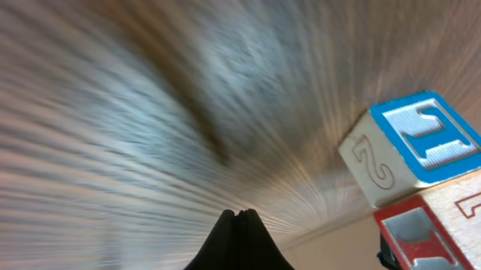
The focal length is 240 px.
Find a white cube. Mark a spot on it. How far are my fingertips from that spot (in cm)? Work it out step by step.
Where the fingertips would meet: at (238, 221), depth ≈ 9.5 cm
White cube: at (409, 148), depth ≈ 7.6 cm
Ahead = object depth − fingertip depth = 7.6 − 9.5 = -1.9 cm
Right of the fingertips ≈ 5.4 cm
Down from the fingertips ≈ -3.0 cm
Distance = √(ahead² + right² + down²) = √((-1.9)² + 5.4² + (-3.0)²) = 6.5 cm
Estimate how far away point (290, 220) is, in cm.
26.9
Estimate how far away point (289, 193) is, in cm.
15.9
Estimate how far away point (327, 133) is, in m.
0.10
